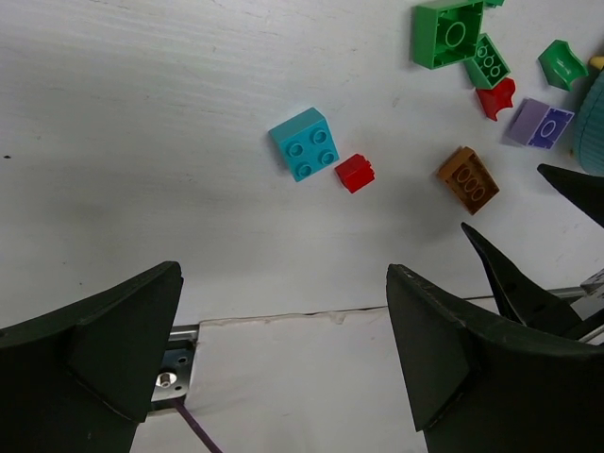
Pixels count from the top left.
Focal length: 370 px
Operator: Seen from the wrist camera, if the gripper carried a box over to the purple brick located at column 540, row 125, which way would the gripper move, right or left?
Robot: right
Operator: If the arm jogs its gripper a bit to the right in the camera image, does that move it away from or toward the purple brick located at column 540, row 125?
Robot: toward
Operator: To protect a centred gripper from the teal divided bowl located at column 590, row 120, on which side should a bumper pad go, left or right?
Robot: right
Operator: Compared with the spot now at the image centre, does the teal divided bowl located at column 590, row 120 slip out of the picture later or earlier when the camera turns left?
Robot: earlier
